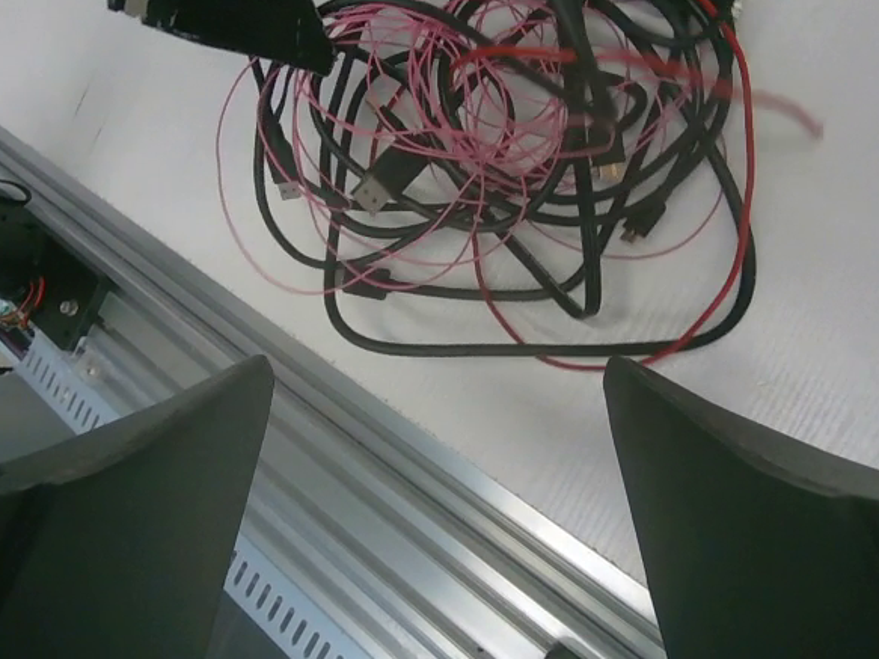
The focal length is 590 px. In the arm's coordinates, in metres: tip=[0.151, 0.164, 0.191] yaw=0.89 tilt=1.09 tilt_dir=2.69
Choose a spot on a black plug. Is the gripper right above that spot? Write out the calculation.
Black plug: pixel (640, 225)
Going straight down, the gripper lands at: (580, 379)
Offset right in the picture ~ 0.035 m
Offset up in the picture ~ 0.078 m
Picture right, in the arm's axes = (cos(yaw), sin(yaw)) = (cos(0.89), sin(0.89)) = (0.629, 0.777)
Picture up, in the arm's axes = (-sin(yaw), cos(yaw)) = (-0.777, 0.629)
Move = offset right * picture right + offset up * picture up = 0.035 * (0.629, 0.777) + 0.078 * (-0.777, 0.629) = (-0.039, 0.076) m
New position = tip + move = (0.151, 0.164) + (-0.039, 0.076) = (0.112, 0.240) m
Length of the move = sqrt((-0.039)**2 + 0.076**2) = 0.085 m
Lined up (within 0.02 m)? 0.085 >= 0.02, so no
